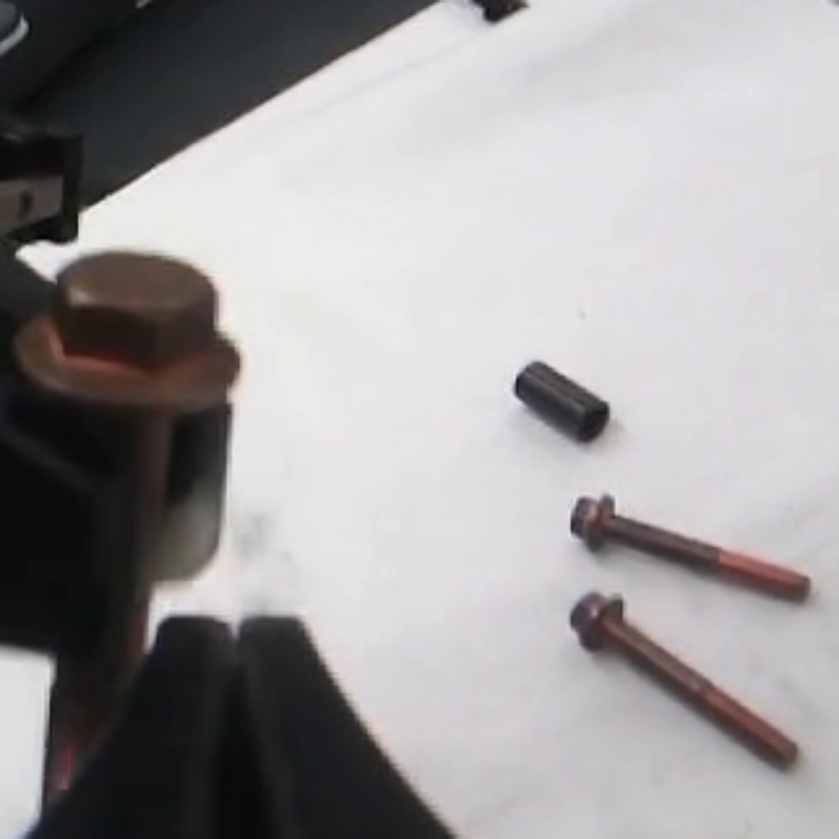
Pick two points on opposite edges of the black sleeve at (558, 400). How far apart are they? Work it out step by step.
Actual span ≈ 3.8 cm
Edge pixels: (517, 373), (604, 431)
Span in the image = √((604 − 517)² + (431 − 373)²) = 105 px
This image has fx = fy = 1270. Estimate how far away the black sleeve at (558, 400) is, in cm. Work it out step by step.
Distance = focal length × actual span / span in the image = 1270 × 3.8 / 105 = 46.0 cm
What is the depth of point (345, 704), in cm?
9.9
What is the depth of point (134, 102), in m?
1.455
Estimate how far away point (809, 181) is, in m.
0.532
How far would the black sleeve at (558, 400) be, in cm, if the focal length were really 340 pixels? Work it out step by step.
Distance = focal length × actual span / span in the image = 340 × 3.8 / 105 = 12.3 cm
